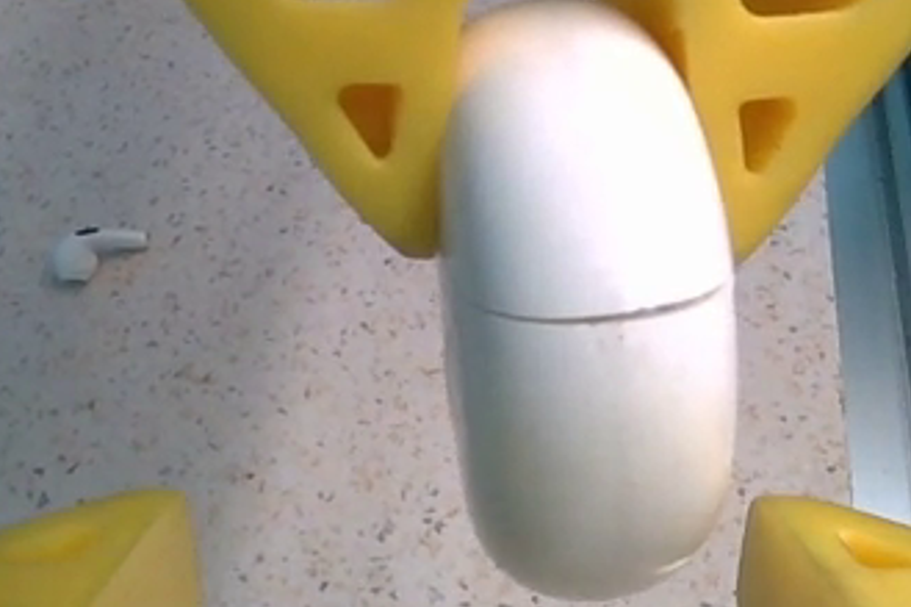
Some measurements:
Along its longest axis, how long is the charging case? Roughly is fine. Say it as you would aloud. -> forty-four millimetres
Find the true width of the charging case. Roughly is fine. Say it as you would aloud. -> twenty millimetres
